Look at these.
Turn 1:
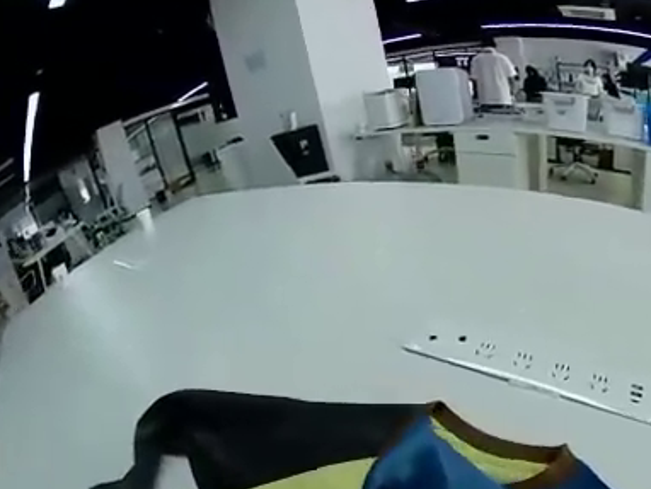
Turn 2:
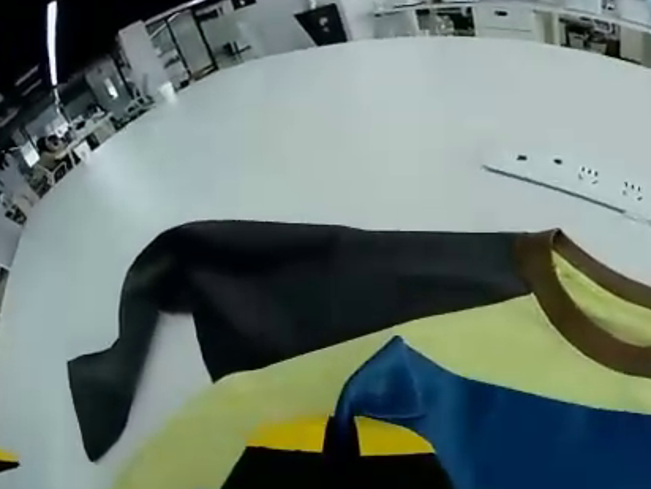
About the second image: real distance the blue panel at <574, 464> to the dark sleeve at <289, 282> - 0.19 meters
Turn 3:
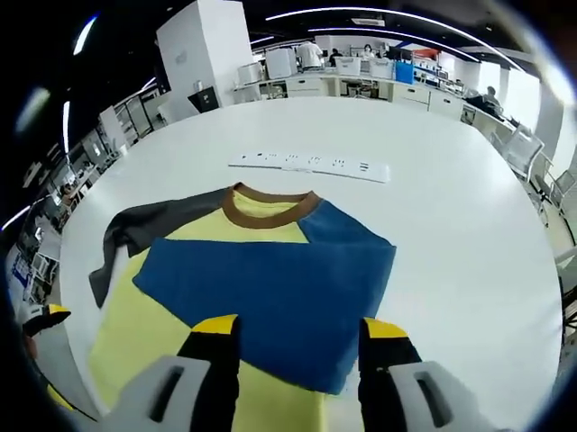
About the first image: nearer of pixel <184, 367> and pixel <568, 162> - Pixel <184, 367>
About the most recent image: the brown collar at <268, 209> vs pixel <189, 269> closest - Pixel <189, 269>
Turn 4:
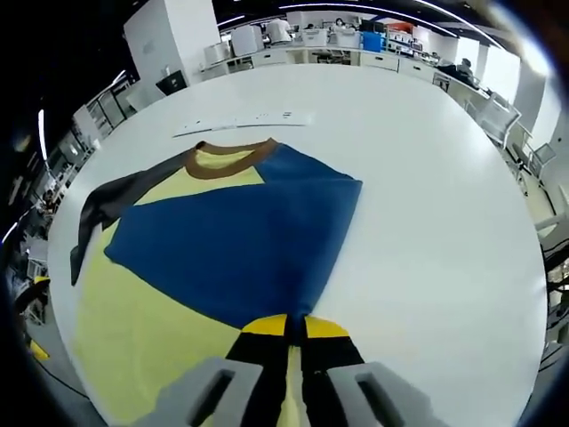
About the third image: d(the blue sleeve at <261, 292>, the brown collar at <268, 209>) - 0.11 meters
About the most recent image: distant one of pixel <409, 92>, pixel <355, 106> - Pixel <409, 92>
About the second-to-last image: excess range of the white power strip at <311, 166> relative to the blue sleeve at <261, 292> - 0.13 meters
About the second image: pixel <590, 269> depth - 0.15 meters
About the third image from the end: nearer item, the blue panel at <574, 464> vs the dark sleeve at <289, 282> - The blue panel
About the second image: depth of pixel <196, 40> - 4.96 meters
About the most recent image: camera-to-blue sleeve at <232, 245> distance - 0.15 meters
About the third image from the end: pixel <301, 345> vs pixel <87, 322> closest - Pixel <301, 345>
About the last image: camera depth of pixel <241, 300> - 0.12 meters
